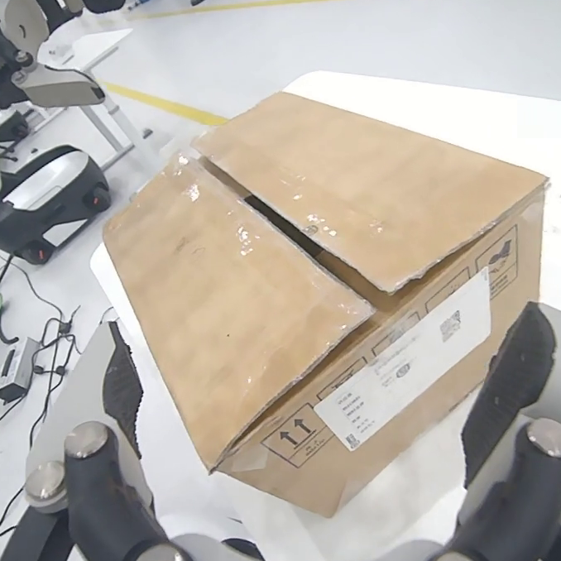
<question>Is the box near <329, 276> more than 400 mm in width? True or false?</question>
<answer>false</answer>
